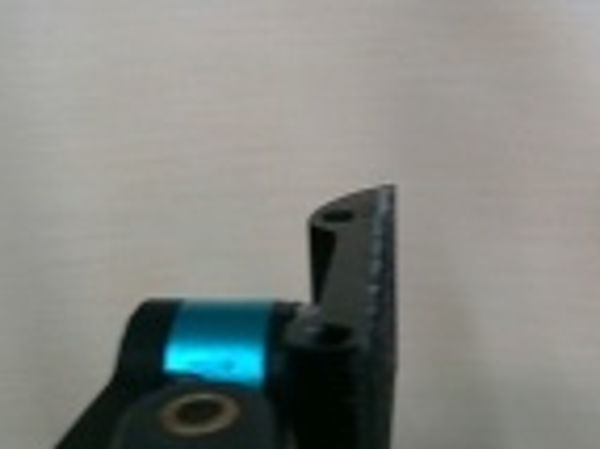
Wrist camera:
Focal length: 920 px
### how far away is pixel (350, 2) from the camera in this shot
1) 36.2 centimeters
2) 10.6 centimeters
3) 19.6 centimeters
3) 19.6 centimeters

### Tell me: pixel (207, 325) or pixel (493, 354), which is nearer the camera?
1) pixel (207, 325)
2) pixel (493, 354)
1) pixel (207, 325)

### What is the depth value of pixel (325, 2)?
1) 7.9 centimeters
2) 31.1 centimeters
3) 19.7 centimeters
4) 12.5 centimeters
3) 19.7 centimeters

### Determine whether pixel (106, 77) is located at a distance greater than 47 centimeters from the camera.
1) No
2) Yes
1) No

### Measure pixel (81, 346) to pixel (493, 354), straight line.
1) 7.2 centimeters
2) 15.4 centimeters
1) 7.2 centimeters

### Checking: how far is pixel (480, 127) from my camera right now?
1) 17.8 centimeters
2) 8.7 centimeters
1) 17.8 centimeters

### How far into the scene is pixel (81, 346), counting from the camera?
1) 39.0 centimeters
2) 25.4 centimeters
3) 59.9 centimeters
4) 16.6 centimeters
4) 16.6 centimeters

### How distant is pixel (480, 127) from pixel (325, 2)?
1) 4.6 centimeters
2) 10.5 centimeters
3) 15.9 centimeters
4) 6.9 centimeters
1) 4.6 centimeters

